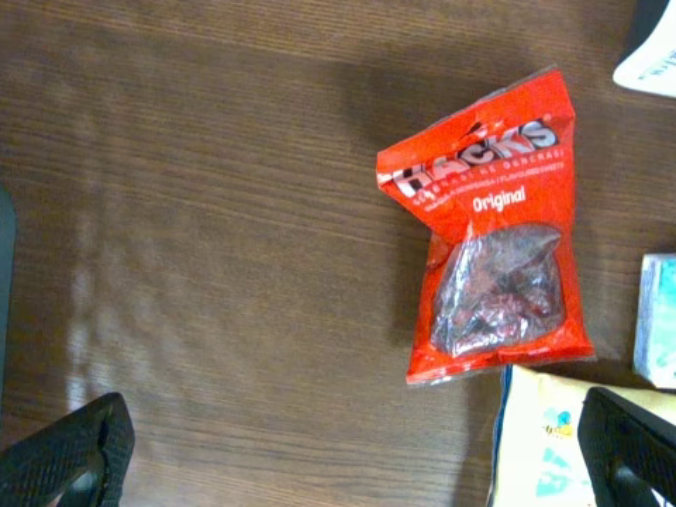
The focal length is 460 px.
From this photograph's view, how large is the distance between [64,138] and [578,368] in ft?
1.167

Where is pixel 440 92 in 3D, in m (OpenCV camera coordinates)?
(0.061, -0.096, 0.268)

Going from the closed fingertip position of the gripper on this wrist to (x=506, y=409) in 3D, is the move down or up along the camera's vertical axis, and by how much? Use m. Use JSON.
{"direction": "down", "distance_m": 0.056}

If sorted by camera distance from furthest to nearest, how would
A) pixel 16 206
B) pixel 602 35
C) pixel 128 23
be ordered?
pixel 16 206 > pixel 128 23 > pixel 602 35

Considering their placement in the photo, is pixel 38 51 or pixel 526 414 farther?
pixel 38 51

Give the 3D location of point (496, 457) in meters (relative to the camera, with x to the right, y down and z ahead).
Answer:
(0.094, 0.121, 0.266)

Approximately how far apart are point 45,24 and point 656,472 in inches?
14.39

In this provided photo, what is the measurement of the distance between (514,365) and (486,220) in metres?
0.095

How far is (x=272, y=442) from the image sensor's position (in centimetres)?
30.6

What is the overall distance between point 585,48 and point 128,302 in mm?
322

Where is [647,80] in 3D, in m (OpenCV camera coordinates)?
(0.169, -0.094, 0.240)

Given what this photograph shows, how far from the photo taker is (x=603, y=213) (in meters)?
0.265

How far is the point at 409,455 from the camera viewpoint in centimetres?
29.7

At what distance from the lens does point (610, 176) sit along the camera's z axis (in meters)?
0.262

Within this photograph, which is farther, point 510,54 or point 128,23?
point 128,23

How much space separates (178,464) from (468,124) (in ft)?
0.939

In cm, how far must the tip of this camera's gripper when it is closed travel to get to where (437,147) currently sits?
16.2

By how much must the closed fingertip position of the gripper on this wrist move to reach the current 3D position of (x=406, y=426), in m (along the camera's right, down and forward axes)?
(0.041, 0.078, 0.199)

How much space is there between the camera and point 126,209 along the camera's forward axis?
298mm

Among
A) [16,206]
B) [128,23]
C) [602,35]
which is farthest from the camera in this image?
[16,206]

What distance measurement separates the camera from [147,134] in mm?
291

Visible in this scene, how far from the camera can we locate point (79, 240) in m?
0.304

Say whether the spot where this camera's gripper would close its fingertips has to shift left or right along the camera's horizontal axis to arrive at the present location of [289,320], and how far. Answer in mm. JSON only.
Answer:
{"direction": "left", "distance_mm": 34}

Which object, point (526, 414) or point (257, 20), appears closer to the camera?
point (526, 414)

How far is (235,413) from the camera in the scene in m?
0.307

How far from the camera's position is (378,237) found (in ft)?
0.927

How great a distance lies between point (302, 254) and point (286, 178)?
4.8 cm
